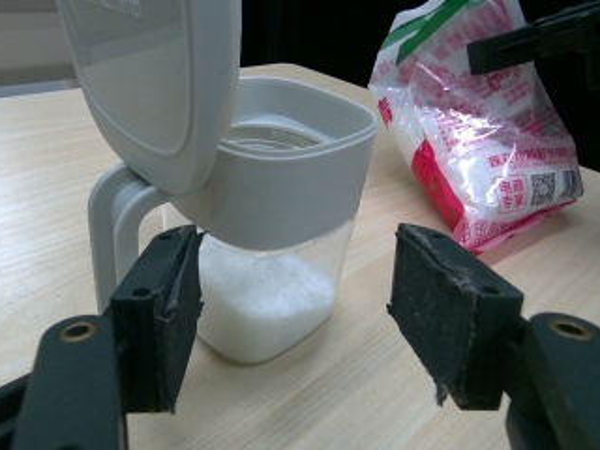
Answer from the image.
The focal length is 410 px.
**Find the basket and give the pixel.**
not found

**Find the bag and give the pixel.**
column 484, row 132

